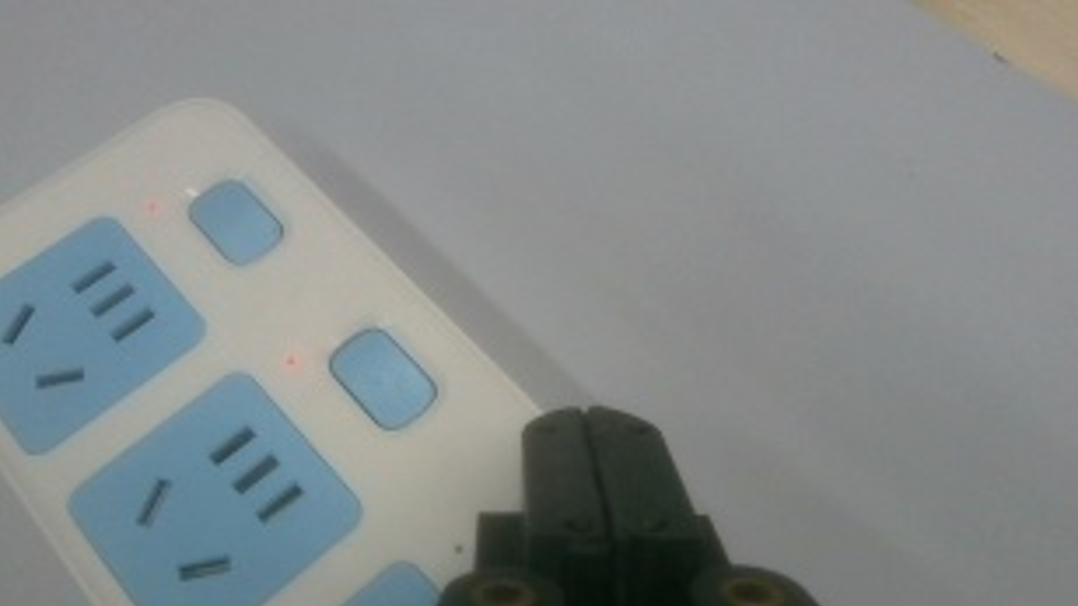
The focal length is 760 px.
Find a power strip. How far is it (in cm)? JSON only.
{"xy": [246, 422], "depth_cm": 12.2}
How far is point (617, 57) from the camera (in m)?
0.19
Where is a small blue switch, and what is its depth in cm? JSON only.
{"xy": [232, 218], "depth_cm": 13.7}
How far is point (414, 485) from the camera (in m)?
0.12
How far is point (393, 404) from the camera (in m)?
0.12
